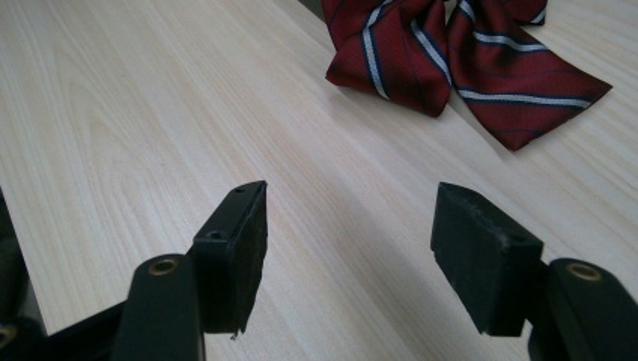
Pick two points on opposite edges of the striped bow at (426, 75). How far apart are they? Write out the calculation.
Actual size ~ 13.5 cm
Opposite edges: (327, 75), (590, 75)
Size in pixels = 590 - 327 = 263 px
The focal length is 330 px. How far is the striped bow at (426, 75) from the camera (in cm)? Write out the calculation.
Depth = focal length * actual size / size in pixels = 330 * 13.5 / 263 = 16.9 cm
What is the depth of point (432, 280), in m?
0.151
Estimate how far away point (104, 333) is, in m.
0.061
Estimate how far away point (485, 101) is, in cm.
16.7
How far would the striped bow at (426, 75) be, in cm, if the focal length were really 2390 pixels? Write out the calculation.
Depth = focal length * actual size / size in pixels = 2390 * 13.5 / 263 = 122.7 cm
